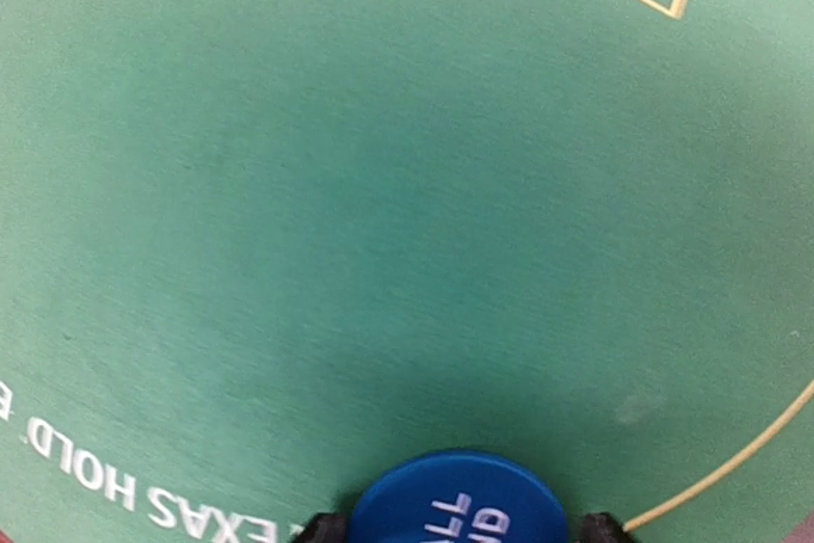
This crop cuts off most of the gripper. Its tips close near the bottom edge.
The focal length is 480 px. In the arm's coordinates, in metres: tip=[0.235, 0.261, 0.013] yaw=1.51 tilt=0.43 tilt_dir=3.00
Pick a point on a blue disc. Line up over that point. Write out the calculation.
Blue disc: at (459, 532)
Spot straight below the gripper: (463, 542)
Gap right in the image ≈ -0.001 m
Gap up in the image ≈ 0.004 m
Image right, in the arm's axes = (cos(yaw), sin(yaw)) = (cos(1.51), sin(1.51)) = (0.061, 0.998)
Image up, in the arm's axes = (-sin(yaw), cos(yaw)) = (-0.998, 0.061)
Move = gap right * image right + gap up * image up = -0.001 * (0.061, 0.998) + 0.004 * (-0.998, 0.061) = (-0.004, -0.001) m
New position = tip + move = (0.235, 0.261) + (-0.004, -0.001) = (0.231, 0.260) m
Length of the move = sqrt((-0.004)^2 + (-0.001)^2) = 0.004 m
Lined up before moving (within 0.02 m)? 0.004 < 0.02, so yes
